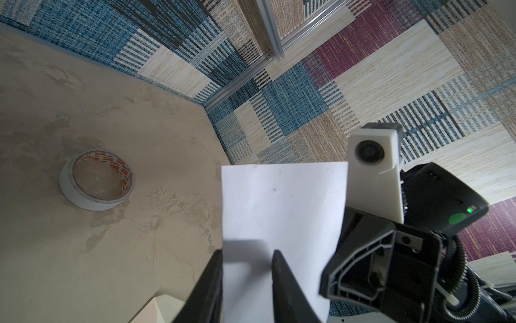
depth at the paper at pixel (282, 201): 3.6in.
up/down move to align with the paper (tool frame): 1.1in up.
